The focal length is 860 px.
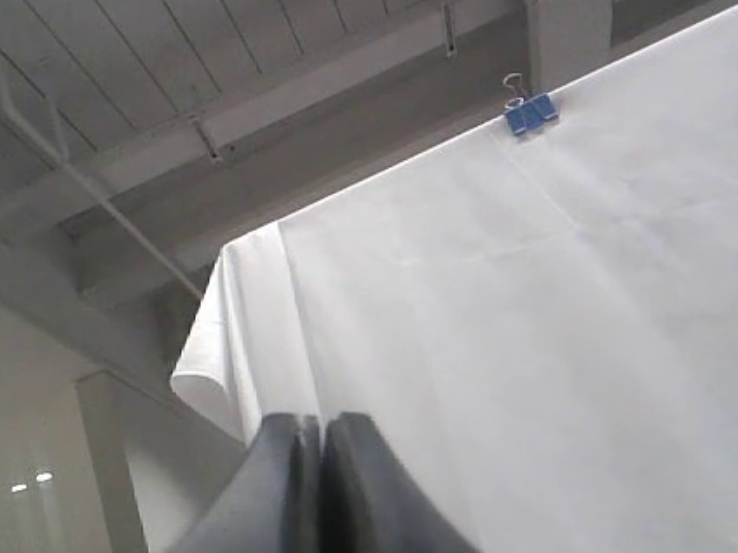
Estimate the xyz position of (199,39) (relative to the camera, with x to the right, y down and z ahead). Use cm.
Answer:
(-77.0, -107.8, 389.5)

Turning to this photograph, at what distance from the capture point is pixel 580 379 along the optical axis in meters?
0.802

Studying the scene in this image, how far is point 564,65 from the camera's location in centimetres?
438.1

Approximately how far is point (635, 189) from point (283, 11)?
3.352 m

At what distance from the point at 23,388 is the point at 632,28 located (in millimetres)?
3610

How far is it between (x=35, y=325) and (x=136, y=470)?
902 mm

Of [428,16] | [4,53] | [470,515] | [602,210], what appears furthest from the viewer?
[428,16]

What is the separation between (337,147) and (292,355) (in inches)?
159.49

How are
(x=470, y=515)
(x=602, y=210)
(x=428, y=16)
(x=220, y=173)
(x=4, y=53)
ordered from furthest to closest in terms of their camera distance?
(x=220, y=173) > (x=428, y=16) > (x=4, y=53) > (x=602, y=210) > (x=470, y=515)

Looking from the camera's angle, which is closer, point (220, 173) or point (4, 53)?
point (4, 53)

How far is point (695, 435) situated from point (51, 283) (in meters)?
3.999

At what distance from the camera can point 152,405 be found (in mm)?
4752

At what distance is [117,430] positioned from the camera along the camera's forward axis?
13.910 feet

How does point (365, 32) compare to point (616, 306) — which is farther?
point (365, 32)

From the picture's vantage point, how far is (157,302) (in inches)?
218.33

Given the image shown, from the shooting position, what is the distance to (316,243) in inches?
36.69

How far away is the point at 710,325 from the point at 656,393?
82 millimetres

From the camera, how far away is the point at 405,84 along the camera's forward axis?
4.920m

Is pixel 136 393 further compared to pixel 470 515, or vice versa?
pixel 136 393

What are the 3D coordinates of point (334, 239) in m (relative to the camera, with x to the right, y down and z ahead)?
(-0.038, -0.040, 0.930)

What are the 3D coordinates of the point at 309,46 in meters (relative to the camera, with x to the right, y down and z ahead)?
(-0.296, -1.144, 4.278)

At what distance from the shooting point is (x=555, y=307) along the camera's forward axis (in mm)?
842

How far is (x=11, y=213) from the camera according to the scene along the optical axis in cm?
394.0
